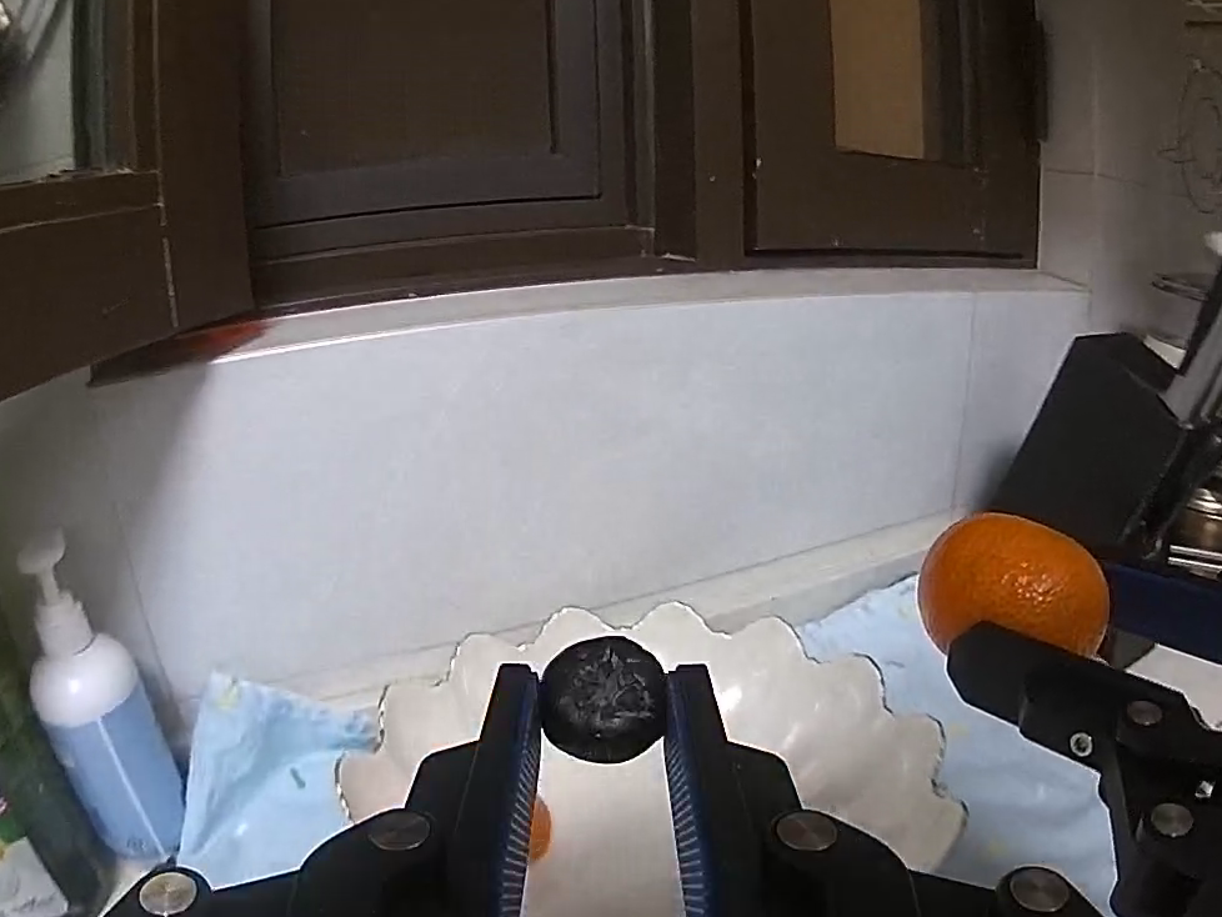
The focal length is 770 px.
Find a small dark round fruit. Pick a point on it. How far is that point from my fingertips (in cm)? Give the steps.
Where the fingertips would meet: at (599, 690), depth ≈ 13.1 cm
Small dark round fruit: at (606, 687), depth ≈ 11.8 cm
Forward = object depth − fingertip depth = 11.8 − 13.1 = -1.3 cm
Right of the fingertips ≈ 0.1 cm
Down from the fingertips ≈ -0.4 cm
Straight-line distance = √(forward² + right² + down²) = √((-1.3)² + 0.1² + (-0.4)²) = 1.4 cm
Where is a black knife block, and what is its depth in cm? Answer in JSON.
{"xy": [1098, 467], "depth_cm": 43.6}
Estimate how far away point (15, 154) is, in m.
0.24
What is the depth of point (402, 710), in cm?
37.9
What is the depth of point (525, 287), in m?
0.44
